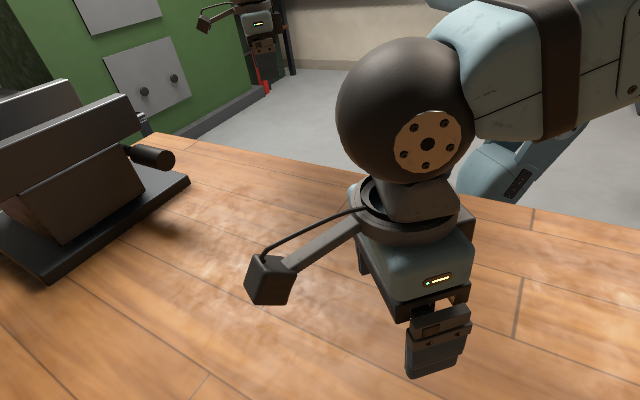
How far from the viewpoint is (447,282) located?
8.06 inches

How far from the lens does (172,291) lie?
0.570 m

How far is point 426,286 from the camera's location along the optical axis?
7.90 inches

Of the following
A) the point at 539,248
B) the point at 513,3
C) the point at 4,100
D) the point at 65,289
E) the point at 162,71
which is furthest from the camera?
the point at 162,71

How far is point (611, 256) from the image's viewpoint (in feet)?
1.673

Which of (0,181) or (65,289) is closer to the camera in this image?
(0,181)

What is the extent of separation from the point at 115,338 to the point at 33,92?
594mm

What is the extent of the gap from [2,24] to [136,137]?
3.261 feet

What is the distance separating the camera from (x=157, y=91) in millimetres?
2772

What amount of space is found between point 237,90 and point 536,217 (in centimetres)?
341.5

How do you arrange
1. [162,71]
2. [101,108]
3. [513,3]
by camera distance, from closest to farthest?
[513,3]
[101,108]
[162,71]

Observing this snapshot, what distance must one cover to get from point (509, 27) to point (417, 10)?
3.839 meters

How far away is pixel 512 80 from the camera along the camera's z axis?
0.480 feet

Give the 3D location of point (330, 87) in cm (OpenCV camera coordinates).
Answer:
(11.8, -126.2, 376.3)

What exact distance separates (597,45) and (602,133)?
2875 millimetres

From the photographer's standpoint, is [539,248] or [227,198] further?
[227,198]

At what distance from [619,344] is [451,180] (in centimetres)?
180.2

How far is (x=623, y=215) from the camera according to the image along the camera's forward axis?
5.594 feet

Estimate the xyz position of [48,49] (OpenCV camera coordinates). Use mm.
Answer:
(-1716, -951, 2120)

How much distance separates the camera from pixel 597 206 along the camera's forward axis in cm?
177.8

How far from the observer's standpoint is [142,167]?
0.881m

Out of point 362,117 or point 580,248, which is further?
point 580,248

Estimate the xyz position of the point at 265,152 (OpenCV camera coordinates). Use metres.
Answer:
(-0.447, -0.389, 2.748)
